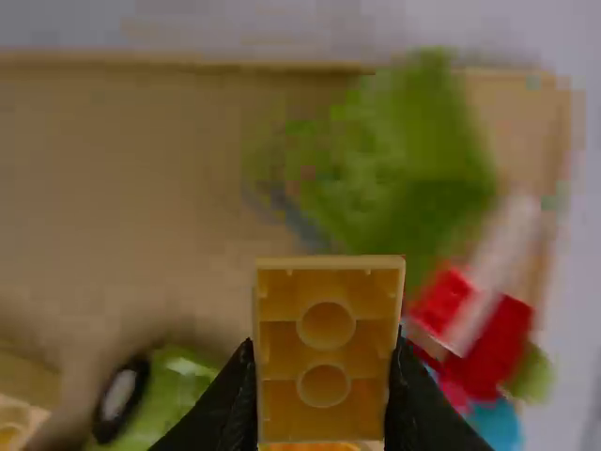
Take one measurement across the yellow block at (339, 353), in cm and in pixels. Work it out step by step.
Actual size ≈ 3.0 cm
Endpoints: (254, 353), (392, 353)
Size in the image = 392 − 254 = 138 px
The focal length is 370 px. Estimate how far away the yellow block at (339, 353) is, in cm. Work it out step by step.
Distance = focal length × actual size / size in the image = 370 × 3.0 / 138 = 8.0 cm
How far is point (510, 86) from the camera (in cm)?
17.7
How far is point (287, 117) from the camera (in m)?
0.137
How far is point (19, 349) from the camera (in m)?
0.119
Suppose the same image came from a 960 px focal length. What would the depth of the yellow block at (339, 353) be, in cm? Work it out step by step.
Distance = focal length × actual size / size in the image = 960 × 3.0 / 138 = 20.9 cm
